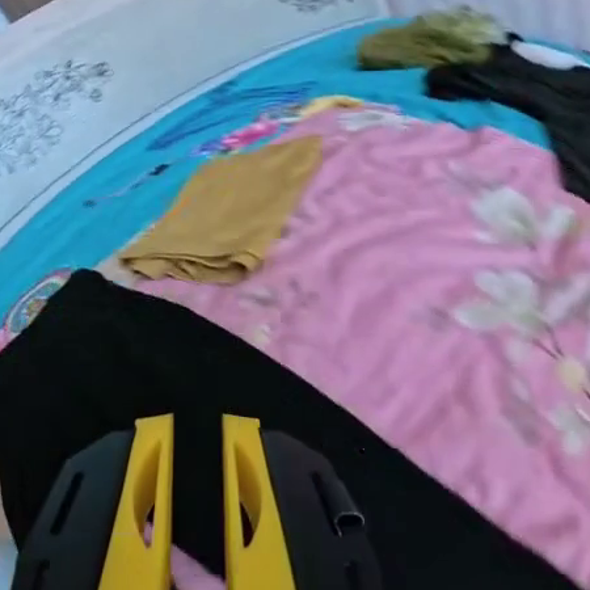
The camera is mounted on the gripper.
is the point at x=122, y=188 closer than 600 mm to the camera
no
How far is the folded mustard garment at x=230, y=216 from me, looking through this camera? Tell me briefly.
It's roughly 546 mm from the lens.
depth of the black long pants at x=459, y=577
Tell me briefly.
Somewhere near 193 mm.
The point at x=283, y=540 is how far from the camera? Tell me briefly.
It's roughly 66 mm from the lens.
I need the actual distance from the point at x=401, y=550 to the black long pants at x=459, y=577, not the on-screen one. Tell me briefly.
The distance is about 47 mm.
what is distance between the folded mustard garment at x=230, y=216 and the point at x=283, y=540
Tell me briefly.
Looks like 516 mm.
